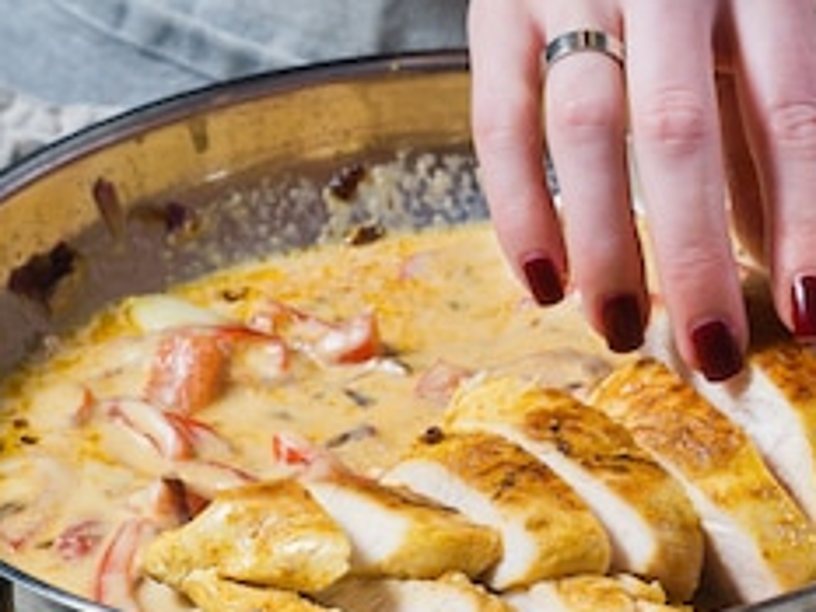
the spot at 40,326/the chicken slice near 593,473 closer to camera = the chicken slice near 593,473
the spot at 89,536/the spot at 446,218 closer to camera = the spot at 89,536
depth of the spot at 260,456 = 110.2 centimetres
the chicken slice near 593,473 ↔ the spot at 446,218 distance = 23.5 centimetres
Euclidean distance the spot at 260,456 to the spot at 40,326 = 10.9 centimetres
